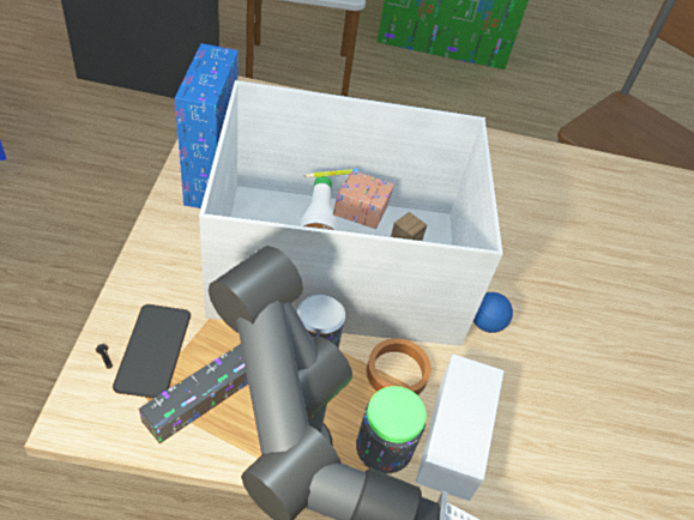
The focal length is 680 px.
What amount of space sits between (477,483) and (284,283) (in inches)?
14.76

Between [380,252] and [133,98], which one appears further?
[133,98]

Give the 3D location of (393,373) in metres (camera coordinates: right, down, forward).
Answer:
(0.071, 0.171, 1.023)

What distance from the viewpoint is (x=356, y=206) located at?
1.089m

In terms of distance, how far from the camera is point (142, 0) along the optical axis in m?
2.440

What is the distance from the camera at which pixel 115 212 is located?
229.6 centimetres

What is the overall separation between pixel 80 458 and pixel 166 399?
127 mm

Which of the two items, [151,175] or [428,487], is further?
[151,175]

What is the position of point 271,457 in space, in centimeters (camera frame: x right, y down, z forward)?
(-7.4, 19.3, 66.5)

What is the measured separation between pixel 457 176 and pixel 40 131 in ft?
6.105

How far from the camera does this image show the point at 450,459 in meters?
0.862

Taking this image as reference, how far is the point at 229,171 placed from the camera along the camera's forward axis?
110.3 centimetres

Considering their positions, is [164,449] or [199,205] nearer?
[164,449]

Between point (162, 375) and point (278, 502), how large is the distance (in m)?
0.379

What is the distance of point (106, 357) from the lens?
96.9 centimetres

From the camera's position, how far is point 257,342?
0.703 meters

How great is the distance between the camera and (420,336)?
1.056 meters
